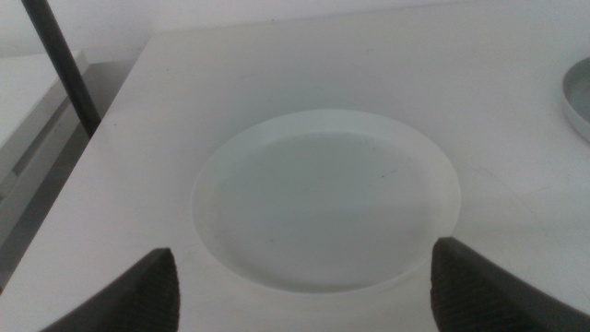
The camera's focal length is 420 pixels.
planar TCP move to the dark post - Left by 22 cm, up by 2 cm.
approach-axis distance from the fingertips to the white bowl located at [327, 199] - 18 cm.
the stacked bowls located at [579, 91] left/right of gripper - Right.
